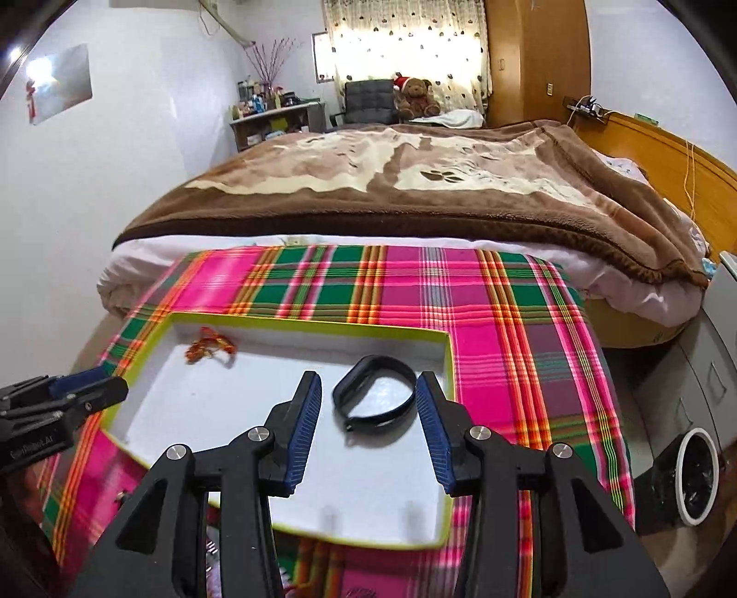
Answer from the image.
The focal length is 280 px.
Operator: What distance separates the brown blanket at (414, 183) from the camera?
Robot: It's 0.699 meters away.
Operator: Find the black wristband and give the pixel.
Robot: (376, 398)
